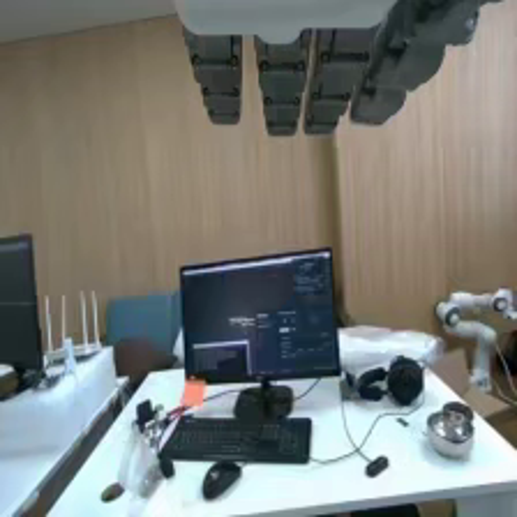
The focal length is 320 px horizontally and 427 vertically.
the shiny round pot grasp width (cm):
10
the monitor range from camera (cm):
111
